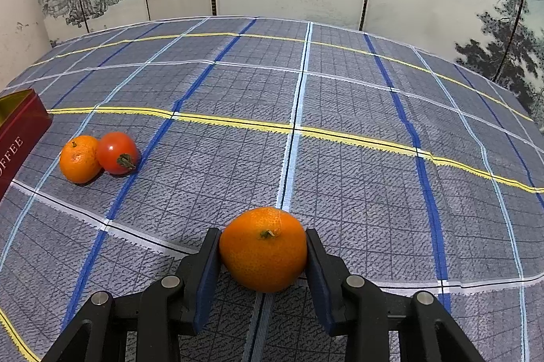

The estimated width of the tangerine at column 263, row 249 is 4 centimeters.
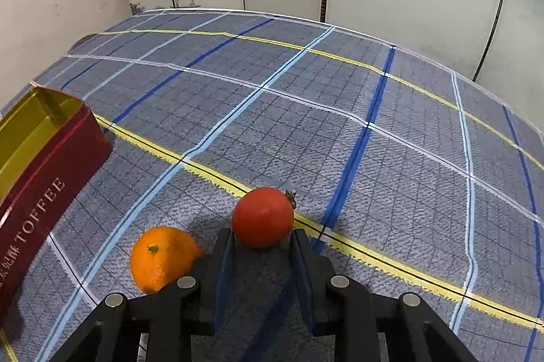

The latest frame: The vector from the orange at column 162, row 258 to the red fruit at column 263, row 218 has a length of 5 centimeters.
